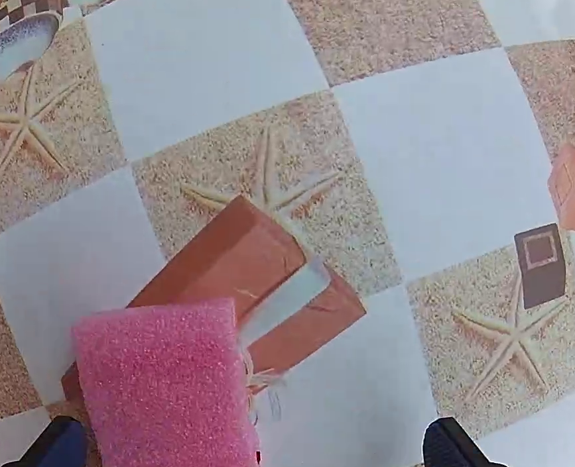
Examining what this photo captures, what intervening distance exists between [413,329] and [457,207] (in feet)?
0.129

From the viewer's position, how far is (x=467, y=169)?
0.117 metres

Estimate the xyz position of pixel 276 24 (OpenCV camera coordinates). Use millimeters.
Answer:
(-2, -67, 118)

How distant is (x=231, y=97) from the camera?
4.58 inches

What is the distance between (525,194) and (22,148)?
0.543 ft

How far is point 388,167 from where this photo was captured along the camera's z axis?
11.6 cm

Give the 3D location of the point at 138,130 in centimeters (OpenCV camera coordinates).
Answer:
(-4.4, -3.2, 11.5)

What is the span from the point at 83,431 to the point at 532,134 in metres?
0.170

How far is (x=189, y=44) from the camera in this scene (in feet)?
0.383

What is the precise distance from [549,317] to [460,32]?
0.328 ft

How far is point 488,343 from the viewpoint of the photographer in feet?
0.380

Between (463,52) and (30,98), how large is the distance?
144 millimetres

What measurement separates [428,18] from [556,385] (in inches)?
5.26

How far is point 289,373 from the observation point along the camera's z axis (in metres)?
0.112

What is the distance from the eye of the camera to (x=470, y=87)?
11.8 cm

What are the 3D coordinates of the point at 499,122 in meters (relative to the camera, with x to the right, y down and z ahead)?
(0.069, -0.039, 0.118)

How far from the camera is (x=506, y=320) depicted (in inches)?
4.58

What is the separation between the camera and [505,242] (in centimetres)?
11.7
